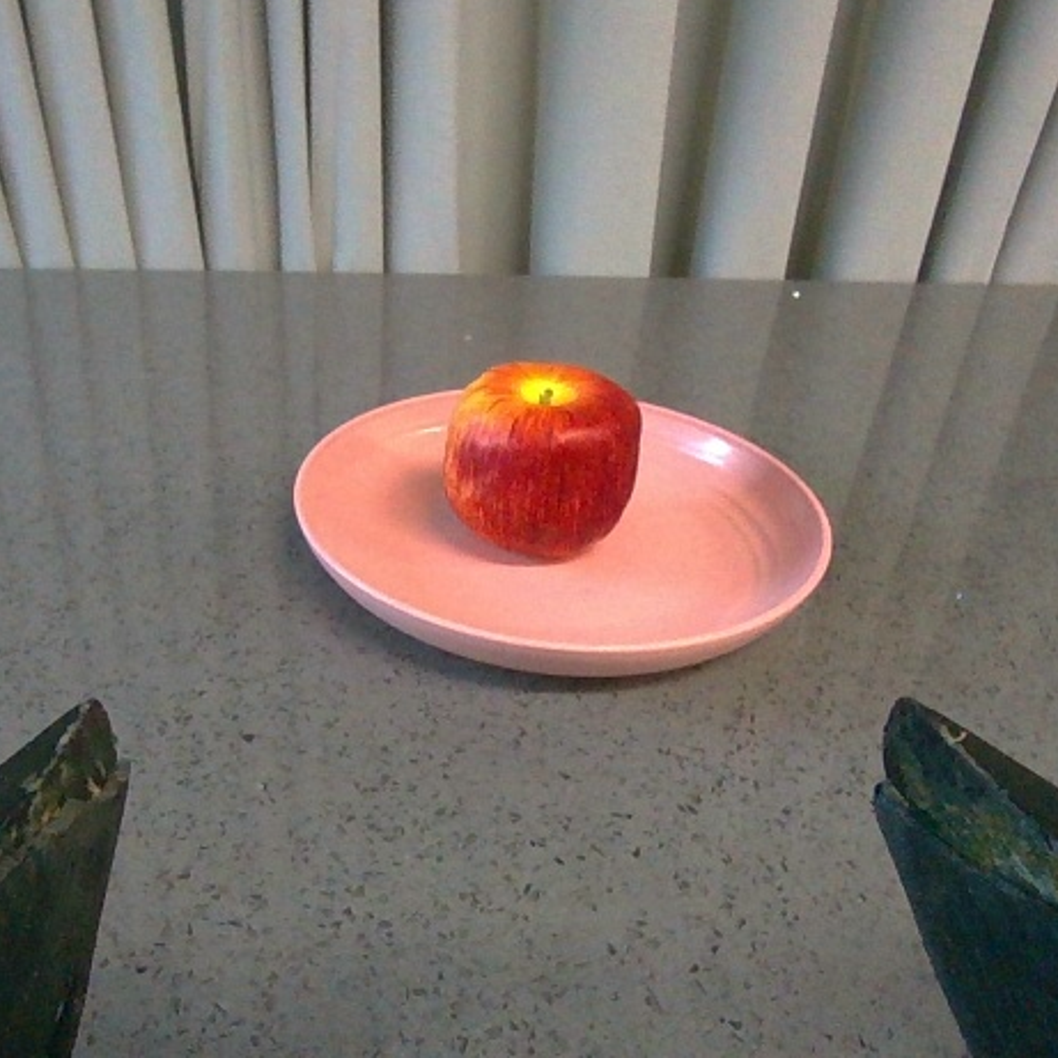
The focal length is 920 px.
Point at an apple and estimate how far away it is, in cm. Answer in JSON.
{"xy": [542, 457], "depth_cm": 30.7}
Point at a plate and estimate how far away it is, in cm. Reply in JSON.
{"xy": [712, 565], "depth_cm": 34.1}
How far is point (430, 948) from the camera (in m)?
0.209
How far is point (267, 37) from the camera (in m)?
0.630
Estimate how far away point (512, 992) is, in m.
0.200
